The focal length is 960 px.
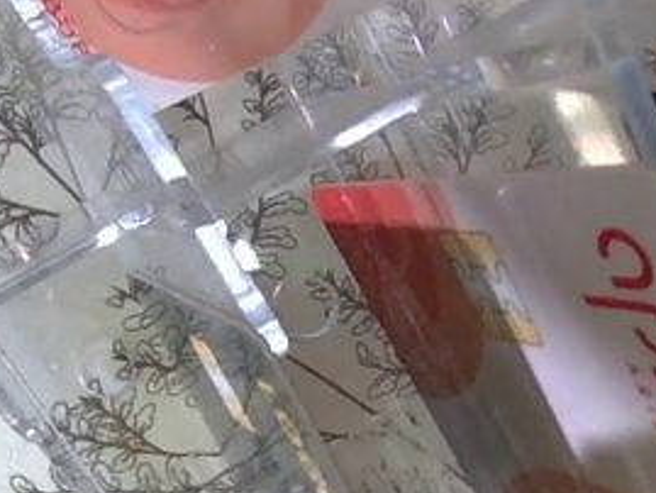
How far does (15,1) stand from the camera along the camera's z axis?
11.7cm

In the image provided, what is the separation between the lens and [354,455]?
13.4 cm

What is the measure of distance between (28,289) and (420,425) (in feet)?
0.183

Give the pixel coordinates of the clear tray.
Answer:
[249, 208]

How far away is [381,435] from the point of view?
0.134 metres

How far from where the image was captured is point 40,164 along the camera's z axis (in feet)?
0.393

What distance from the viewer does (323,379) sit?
13.1 centimetres

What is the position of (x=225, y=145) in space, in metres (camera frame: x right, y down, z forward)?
(-0.013, -0.013, 0.123)

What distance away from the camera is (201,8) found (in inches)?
2.95

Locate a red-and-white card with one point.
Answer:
(613, 450)

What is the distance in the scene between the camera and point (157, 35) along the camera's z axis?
0.261 ft

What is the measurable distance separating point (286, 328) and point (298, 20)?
65 millimetres

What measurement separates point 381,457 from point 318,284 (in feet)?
0.090

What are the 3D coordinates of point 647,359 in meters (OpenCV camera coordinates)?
(0.023, 0.008, 0.067)

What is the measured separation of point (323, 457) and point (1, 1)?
70mm

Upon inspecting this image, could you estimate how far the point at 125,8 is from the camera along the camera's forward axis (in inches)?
3.14
